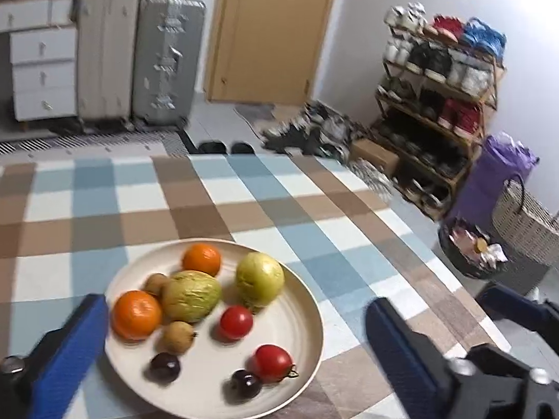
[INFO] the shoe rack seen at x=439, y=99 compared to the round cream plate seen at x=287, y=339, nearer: round cream plate
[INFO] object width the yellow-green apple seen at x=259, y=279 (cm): 4.9
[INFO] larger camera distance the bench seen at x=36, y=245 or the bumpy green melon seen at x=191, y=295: bench
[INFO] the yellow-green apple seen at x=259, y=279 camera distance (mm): 287
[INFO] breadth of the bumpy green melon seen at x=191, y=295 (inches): 2.0
